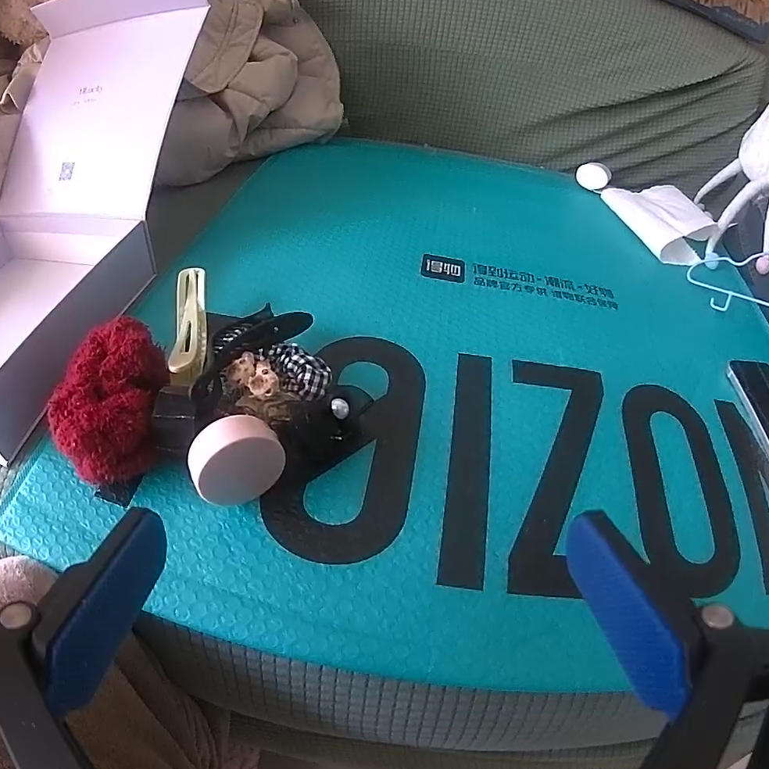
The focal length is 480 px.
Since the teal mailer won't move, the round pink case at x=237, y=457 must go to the right in the image to meet it.
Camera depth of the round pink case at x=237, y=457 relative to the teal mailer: closer.
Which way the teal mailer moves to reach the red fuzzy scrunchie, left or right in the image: left.
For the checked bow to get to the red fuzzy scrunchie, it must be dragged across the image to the left.
